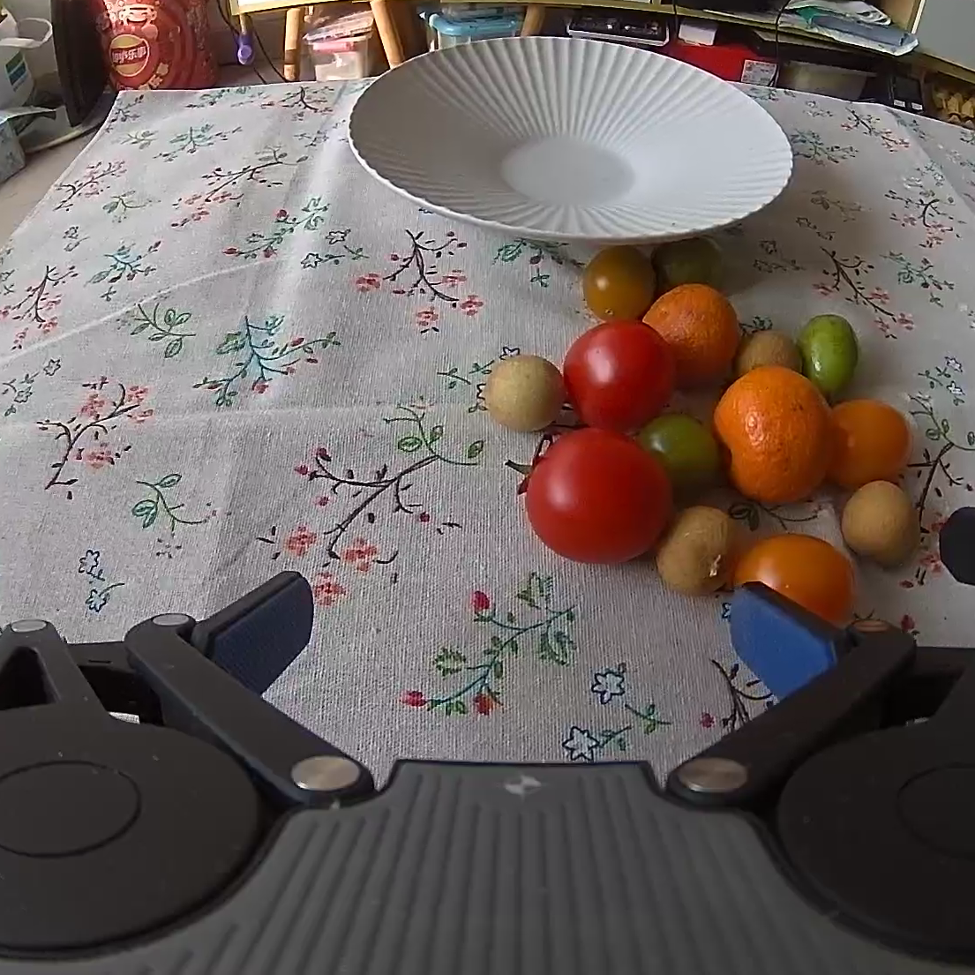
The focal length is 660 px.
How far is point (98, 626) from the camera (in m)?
0.17
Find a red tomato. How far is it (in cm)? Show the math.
Position in the image: (596, 495)
Edge pixels: (543, 456), (654, 543)
Size in pixels = √((654 − 543)² + (543 − 456)²) = 141 px
Physical size ≈ 3.9 cm
Distance = focal length × physical size / size in pixels = 660 × 3.9 / 141 = 18.3 cm
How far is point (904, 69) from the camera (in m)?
1.03
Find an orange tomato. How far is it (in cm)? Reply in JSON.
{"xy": [807, 570], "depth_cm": 16.7}
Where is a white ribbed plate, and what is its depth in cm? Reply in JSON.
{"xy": [567, 140], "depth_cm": 32.8}
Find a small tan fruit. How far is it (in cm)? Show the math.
Position in the image: (523, 395)
Edge pixels: (487, 380), (561, 405)
Size in pixels = √((561 − 487)² + (405 − 380)²) = 78 px
Physical size ≈ 2.5 cm
Distance = focal length × physical size / size in pixels = 660 × 2.5 / 78 = 21.2 cm
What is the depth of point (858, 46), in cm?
96.4
